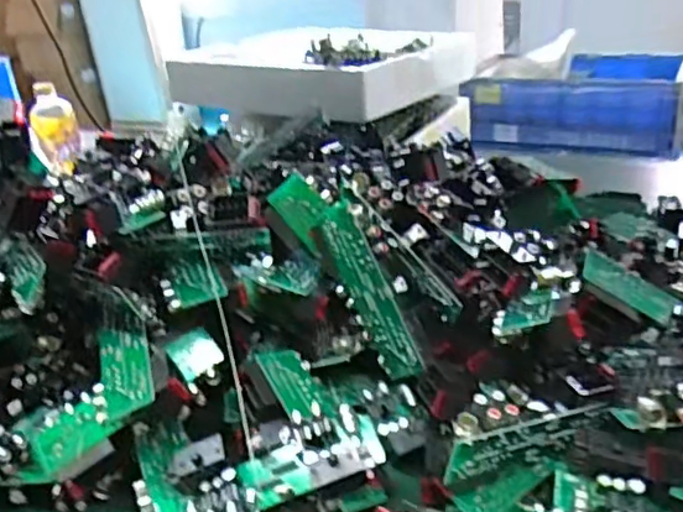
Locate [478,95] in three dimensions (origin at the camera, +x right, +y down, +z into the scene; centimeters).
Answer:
(43.3, -50.7, 218.1)

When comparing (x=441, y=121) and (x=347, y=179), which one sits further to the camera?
(x=441, y=121)

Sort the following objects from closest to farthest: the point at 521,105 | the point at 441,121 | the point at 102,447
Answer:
1. the point at 102,447
2. the point at 441,121
3. the point at 521,105

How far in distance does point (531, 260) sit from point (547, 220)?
13.0 centimetres

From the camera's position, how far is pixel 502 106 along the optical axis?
2.129m

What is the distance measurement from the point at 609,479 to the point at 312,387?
0.220 metres

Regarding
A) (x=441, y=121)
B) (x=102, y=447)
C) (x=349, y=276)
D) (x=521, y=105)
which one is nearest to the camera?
(x=102, y=447)

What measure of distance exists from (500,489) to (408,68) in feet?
2.146

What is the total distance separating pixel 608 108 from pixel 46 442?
184.9 centimetres

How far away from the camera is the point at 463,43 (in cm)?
102.0

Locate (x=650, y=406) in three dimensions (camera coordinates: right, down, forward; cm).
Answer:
(18.7, 9.1, 41.6)

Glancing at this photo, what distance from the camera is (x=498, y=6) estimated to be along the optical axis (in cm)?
241.7

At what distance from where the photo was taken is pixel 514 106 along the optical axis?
2.116m

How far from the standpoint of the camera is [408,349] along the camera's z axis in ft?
1.769

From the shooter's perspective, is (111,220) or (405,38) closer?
(111,220)

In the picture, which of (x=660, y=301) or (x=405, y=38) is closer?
(x=660, y=301)

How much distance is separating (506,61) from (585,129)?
16.42 inches

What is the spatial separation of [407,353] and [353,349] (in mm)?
43

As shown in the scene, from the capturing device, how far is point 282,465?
48.4cm

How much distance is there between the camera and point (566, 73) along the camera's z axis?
2153mm

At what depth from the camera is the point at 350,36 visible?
1089 millimetres

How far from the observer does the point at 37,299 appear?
52.8cm

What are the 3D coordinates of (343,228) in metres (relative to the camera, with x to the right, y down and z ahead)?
(0.002, -0.022, 0.542)
